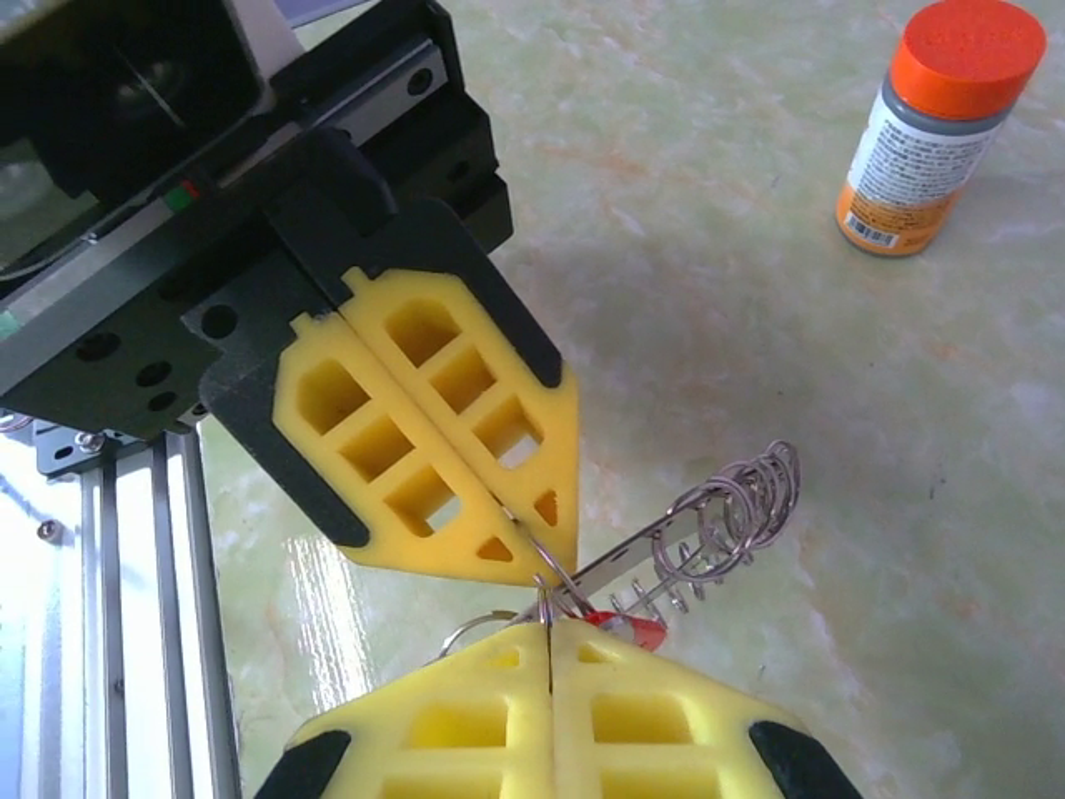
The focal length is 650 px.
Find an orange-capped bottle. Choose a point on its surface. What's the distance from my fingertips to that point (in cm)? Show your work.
Where the fingertips would meet: at (549, 654), depth: about 9.3 cm
Orange-capped bottle: at (967, 57), depth: about 25.0 cm
Ahead = object depth - fingertip depth = 25.0 - 9.3 = 15.7 cm
Right of the fingertips: about 16.6 cm
Down from the fingertips: about -17.0 cm
Total distance = sqrt(ahead^2 + right^2 + down^2) = sqrt(15.7^2 + 16.6^2 + (-17.0)^2) = 28.5 cm
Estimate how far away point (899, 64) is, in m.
0.27
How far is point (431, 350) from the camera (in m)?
0.12
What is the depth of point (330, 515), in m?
0.11
